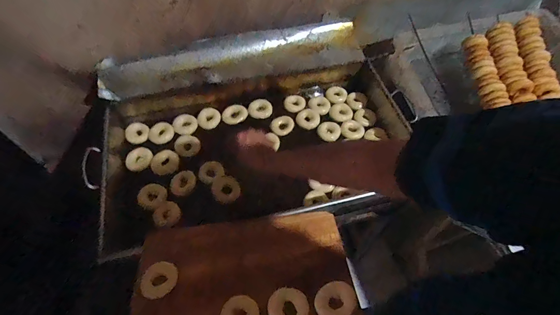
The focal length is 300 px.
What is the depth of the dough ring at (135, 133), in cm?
94.2
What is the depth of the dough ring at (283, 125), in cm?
99.0
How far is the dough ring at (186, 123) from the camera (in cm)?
95.9
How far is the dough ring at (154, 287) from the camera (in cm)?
59.5
